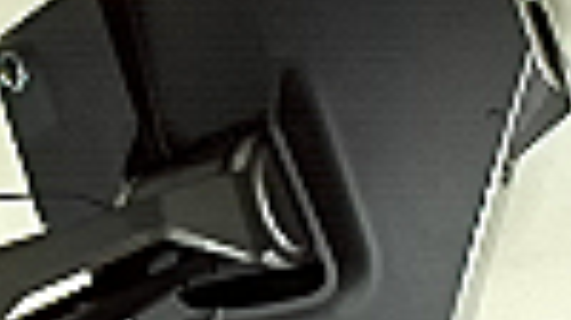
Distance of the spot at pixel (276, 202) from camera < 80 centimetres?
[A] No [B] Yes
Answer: B
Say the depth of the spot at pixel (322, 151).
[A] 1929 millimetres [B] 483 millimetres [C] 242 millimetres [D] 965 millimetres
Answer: B
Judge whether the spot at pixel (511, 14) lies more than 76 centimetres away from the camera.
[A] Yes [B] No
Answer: B
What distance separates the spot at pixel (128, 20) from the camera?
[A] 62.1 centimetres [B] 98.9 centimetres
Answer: A
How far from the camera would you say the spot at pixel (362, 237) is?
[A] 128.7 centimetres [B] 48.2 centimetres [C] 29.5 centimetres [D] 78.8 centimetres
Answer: B
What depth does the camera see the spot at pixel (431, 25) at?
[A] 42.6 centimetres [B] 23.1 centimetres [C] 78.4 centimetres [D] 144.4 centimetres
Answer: A
